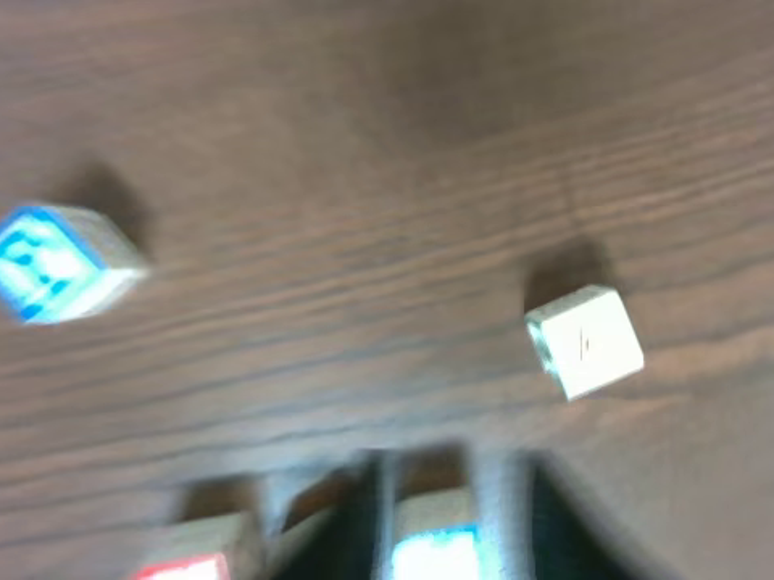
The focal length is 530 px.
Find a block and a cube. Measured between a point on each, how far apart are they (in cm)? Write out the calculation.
Block: pixel (208, 548), depth ≈ 18.7 cm
Cube: pixel (57, 263), depth ≈ 16.9 cm
Offset in the image plane ≈ 11.0 cm
Depth offset = 18.7 − 16.9 = 1.8 cm
Straight-line distance = √(offset in the image plane² + depth offset²) = √(11.0² + 1.8²) = 11.1 cm
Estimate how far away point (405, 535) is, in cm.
19.5
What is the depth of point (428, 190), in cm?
20.7
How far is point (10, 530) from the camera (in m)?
0.205
